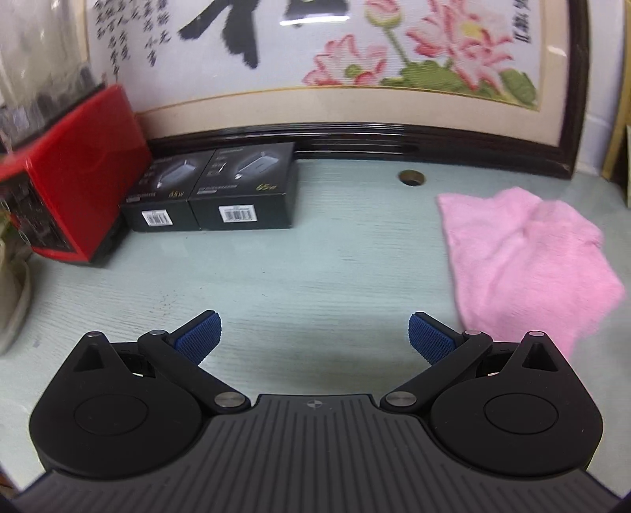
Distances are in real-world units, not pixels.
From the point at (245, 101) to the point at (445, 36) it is 0.267 metres.
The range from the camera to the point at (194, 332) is 0.108 metres.
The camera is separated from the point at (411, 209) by 0.306 metres.
